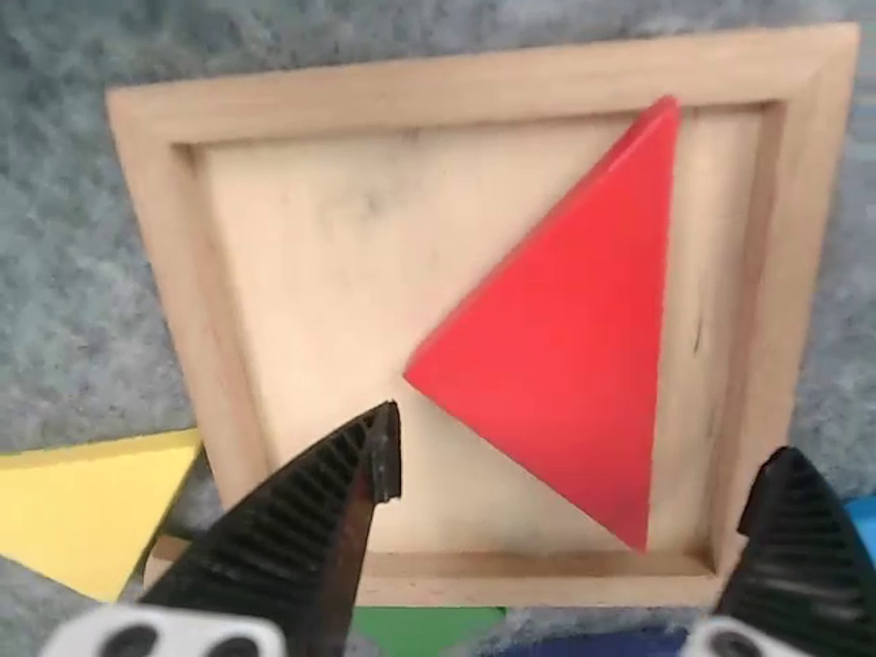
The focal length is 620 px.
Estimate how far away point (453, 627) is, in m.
0.176
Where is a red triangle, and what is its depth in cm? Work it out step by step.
Pixel: (574, 330)
Edges: (454, 308), (663, 324)
Span in pixels = sqrt((663 - 454)^2 + (324 - 308)^2) = 210 px
Actual span: about 4.4 cm
Distance from the camera = focal length * actual span / span in pixels = 620 * 4.4 / 210 = 13.0 cm
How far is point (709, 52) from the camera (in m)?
0.106
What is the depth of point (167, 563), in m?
0.175
